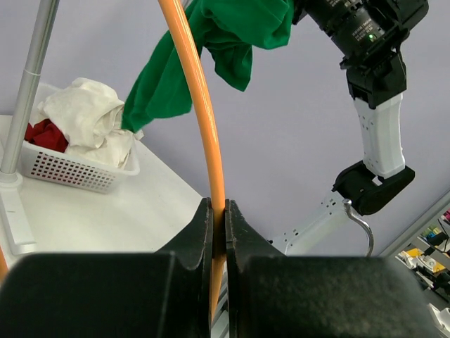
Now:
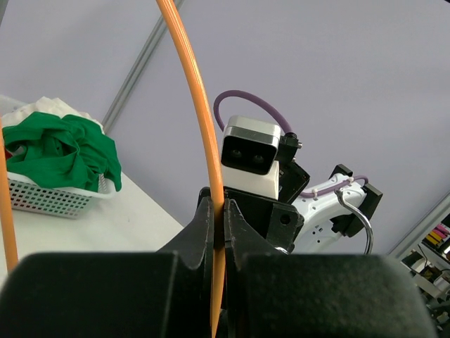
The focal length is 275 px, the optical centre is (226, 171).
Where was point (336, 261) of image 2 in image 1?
on the gripper
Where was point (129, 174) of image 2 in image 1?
[150, 153]
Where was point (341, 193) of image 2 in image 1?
moved
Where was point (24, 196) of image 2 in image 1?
[63, 172]
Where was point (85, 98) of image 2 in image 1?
[108, 81]
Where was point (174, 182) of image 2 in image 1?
[192, 160]
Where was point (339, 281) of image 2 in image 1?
on the gripper
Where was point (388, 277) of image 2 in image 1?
on the gripper
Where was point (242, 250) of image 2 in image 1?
on the gripper
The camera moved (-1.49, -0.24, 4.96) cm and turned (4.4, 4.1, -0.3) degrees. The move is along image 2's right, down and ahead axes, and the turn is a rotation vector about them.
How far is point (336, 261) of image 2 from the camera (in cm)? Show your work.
Same point in image 1: it moves with the camera, so can't triangulate
Depth ~ 3.4 cm
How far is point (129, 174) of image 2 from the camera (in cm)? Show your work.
Same point in image 1: (150, 153)
Lens distortion: small
Corrected for the turn = (150, 153) rotated by (-4.4, -4.1, 0.3) degrees = (129, 174)
Disparity in x = 129 - 129 = 0 px, too small to triangulate
Depth ~ 104.1 cm
